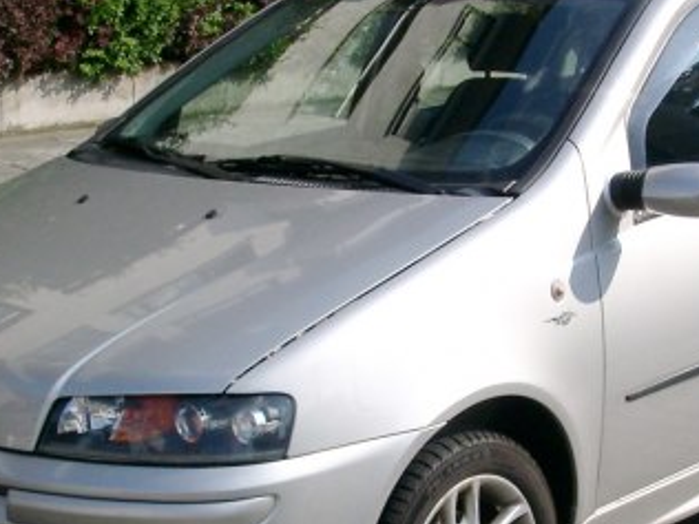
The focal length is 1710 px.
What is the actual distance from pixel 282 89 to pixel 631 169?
1.12 meters

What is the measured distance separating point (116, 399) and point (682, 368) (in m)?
1.58

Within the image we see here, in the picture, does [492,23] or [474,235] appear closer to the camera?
[474,235]

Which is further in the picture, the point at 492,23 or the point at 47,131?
the point at 47,131

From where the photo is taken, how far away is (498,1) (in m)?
4.80

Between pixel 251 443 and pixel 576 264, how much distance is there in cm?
104

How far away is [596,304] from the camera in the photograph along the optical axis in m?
4.08

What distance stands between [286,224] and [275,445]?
2.56ft

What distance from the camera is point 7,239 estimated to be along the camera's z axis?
4.31 metres

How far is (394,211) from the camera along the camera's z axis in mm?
4068

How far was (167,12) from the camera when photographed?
37.0 feet

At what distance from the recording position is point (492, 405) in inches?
152

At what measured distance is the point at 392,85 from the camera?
15.3 feet

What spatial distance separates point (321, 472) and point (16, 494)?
0.62 metres

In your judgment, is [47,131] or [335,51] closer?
[335,51]

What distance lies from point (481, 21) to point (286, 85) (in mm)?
605

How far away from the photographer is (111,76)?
1133 cm

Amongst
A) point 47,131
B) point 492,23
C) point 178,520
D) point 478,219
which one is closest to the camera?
point 178,520

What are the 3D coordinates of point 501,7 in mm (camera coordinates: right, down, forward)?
(420, -704, 4762)

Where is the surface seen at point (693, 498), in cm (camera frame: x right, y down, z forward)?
(93, 64, 457)

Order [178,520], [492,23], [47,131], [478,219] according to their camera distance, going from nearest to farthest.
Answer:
[178,520]
[478,219]
[492,23]
[47,131]

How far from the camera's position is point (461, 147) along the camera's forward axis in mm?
4351

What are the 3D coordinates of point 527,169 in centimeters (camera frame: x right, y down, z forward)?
(44, -23, 419)
